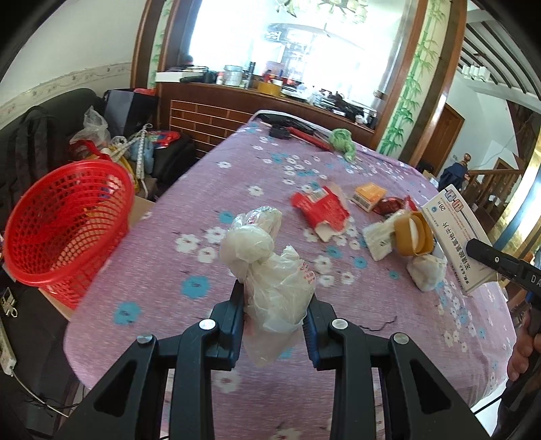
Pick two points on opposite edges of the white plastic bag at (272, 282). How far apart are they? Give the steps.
Real span ≈ 3.4 cm
Edge pixels: (244, 291), (312, 272)
Apparent span = √((312 − 244)² + (291 − 272)²) = 71 px
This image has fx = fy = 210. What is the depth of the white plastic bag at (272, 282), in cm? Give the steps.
Distance = focal length × real span / apparent span = 210 × 3.4 / 71 = 10.1 cm
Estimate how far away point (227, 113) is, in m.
0.875
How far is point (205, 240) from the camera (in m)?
0.219
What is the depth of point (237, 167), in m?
0.350
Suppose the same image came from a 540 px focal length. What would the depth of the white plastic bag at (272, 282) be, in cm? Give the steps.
Distance = focal length × real span / apparent span = 540 × 3.4 / 71 = 25.9 cm
